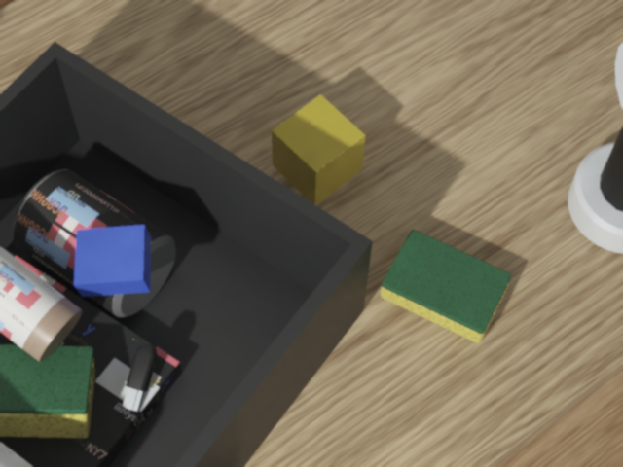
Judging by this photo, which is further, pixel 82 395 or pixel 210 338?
pixel 210 338

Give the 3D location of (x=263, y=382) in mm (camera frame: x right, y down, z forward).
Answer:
(-32, 100, 788)

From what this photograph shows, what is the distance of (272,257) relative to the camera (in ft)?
3.093

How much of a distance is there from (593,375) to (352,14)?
399 mm

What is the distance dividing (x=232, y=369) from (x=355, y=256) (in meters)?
0.154

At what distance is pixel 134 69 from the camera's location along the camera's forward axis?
3.445 feet

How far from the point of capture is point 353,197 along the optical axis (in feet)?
3.247

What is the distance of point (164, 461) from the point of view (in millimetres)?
876

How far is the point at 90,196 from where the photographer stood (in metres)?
0.904

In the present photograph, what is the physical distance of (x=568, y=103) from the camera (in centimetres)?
103.9

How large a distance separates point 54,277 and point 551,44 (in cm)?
49.1

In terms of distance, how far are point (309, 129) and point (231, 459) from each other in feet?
0.924

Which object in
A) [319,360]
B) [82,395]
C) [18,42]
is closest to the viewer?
[82,395]

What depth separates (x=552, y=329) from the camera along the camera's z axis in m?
0.935

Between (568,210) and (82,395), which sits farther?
(568,210)

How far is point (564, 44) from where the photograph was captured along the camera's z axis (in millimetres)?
1070

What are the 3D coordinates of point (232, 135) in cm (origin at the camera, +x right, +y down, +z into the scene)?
(-6.9, -8.5, 101.8)
